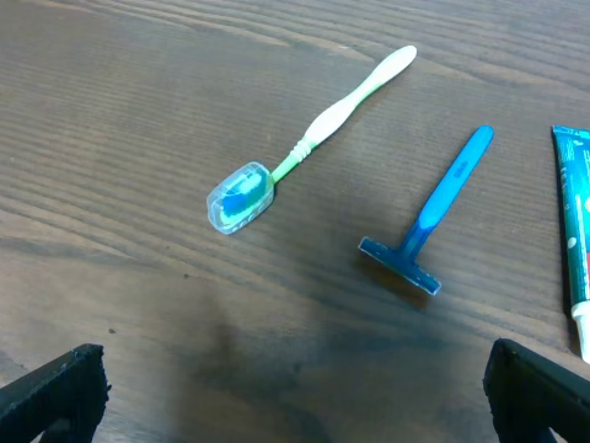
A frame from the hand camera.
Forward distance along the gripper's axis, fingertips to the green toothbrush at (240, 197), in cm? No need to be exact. 11 centimeters.
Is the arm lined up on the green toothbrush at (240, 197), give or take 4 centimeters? Yes.
